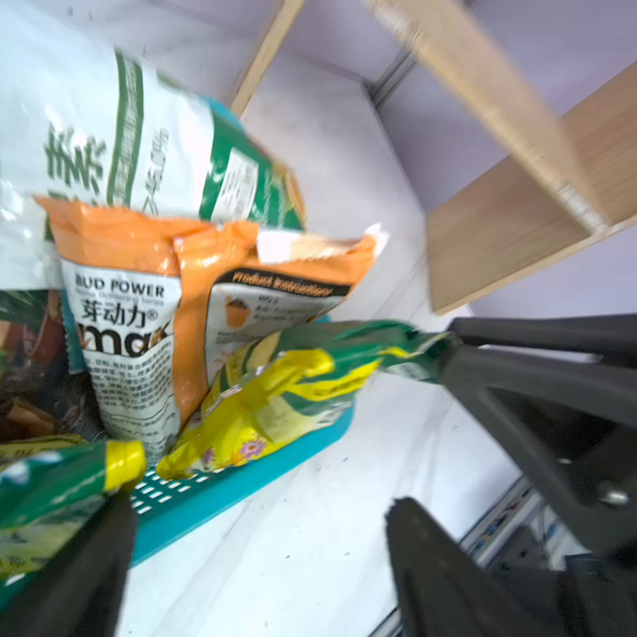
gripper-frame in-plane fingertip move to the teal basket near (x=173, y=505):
1.7 in to the left, 2.3 in down.
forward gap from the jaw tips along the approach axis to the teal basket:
1.8 in.
